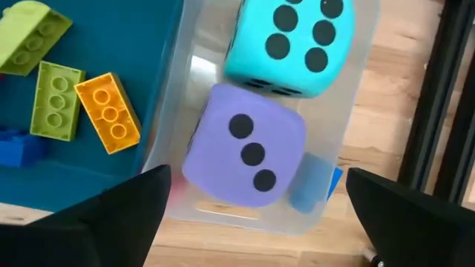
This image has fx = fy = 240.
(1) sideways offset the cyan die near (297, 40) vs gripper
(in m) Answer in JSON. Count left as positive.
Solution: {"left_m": -0.028}
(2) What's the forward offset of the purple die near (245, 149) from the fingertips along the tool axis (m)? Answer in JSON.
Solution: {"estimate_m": 0.056}
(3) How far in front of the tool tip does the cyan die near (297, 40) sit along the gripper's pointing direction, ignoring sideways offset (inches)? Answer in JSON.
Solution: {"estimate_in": 2.9}
